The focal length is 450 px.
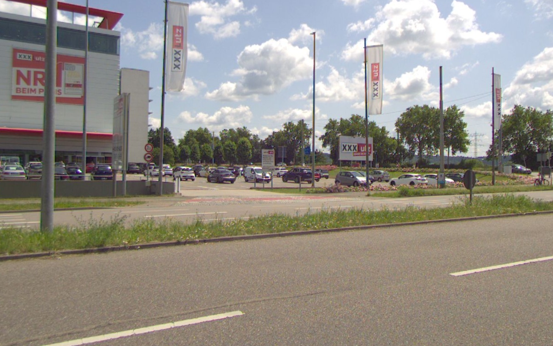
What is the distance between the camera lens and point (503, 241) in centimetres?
827

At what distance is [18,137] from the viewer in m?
73.9

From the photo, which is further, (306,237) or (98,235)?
(306,237)

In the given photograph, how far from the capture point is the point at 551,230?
963 centimetres

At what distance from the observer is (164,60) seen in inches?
1035

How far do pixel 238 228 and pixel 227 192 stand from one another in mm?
18899

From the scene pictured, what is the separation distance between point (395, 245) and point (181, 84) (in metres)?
21.2

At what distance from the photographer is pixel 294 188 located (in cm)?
3248

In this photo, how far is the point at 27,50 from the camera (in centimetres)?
7421

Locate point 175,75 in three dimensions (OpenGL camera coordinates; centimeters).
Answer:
(-592, 555, -2653)

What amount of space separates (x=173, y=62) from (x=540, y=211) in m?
20.5

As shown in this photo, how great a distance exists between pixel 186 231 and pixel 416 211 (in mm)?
5943

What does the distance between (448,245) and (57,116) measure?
8067 cm

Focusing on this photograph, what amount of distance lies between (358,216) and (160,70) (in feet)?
63.2

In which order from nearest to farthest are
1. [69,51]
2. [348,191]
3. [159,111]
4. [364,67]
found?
[159,111], [348,191], [364,67], [69,51]

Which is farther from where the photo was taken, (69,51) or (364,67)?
(69,51)

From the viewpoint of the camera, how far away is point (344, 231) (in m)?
9.06

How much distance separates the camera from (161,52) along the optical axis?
26.1m

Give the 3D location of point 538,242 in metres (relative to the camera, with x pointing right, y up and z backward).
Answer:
(4.76, -1.20, -8.32)

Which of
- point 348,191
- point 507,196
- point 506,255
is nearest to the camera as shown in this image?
point 506,255

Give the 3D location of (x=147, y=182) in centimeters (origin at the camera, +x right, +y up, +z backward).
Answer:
(-927, -66, -3252)

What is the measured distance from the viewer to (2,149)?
69.4 meters

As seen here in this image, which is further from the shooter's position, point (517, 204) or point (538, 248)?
point (517, 204)
